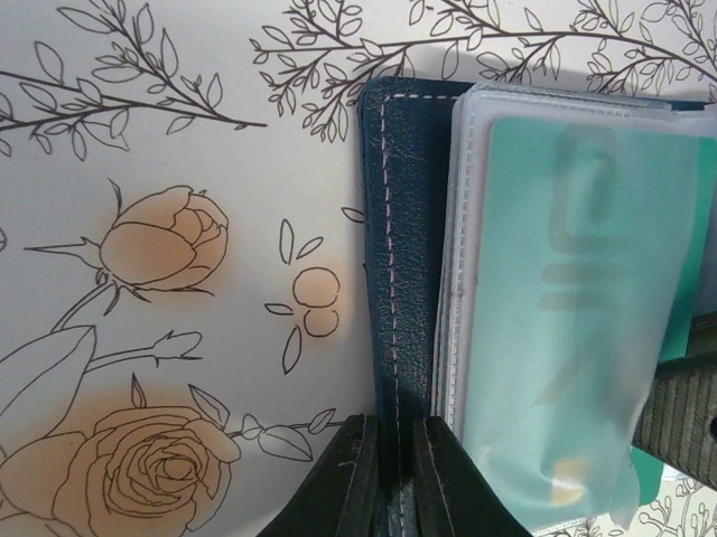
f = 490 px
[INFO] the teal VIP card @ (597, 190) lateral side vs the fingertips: Right
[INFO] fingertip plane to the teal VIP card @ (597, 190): 20 mm
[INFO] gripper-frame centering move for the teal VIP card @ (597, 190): 39 mm right, then 45 mm up
